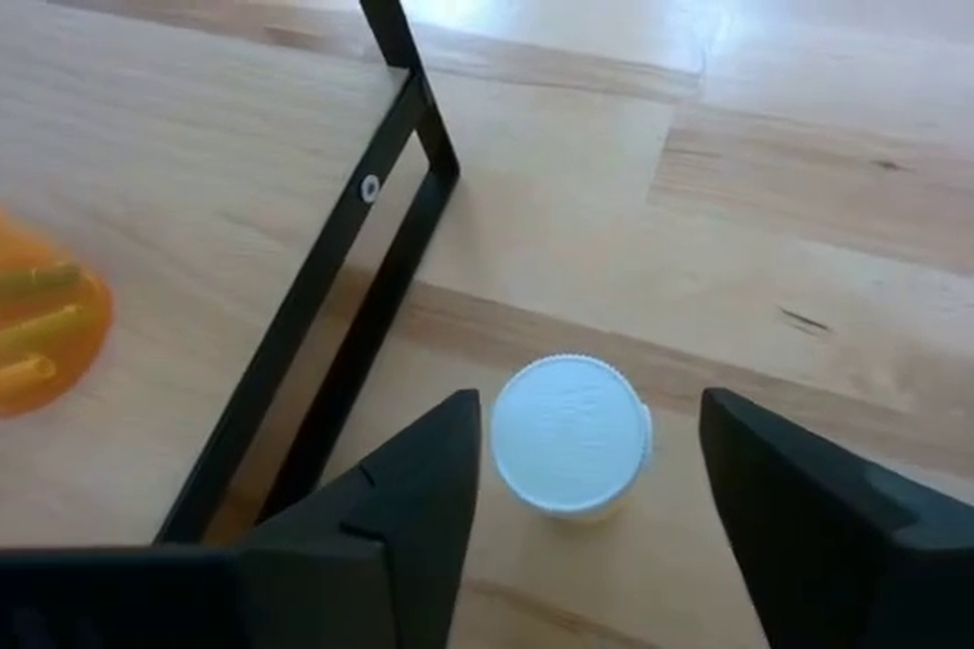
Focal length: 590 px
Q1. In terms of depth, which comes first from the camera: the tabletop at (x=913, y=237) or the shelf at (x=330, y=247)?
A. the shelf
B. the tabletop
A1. A.

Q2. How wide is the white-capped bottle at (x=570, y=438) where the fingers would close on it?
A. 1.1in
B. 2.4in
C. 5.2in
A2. A.

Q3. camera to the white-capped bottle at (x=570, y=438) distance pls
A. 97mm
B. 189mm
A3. A.

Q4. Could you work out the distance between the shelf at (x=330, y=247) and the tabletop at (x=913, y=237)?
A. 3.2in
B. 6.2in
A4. B.

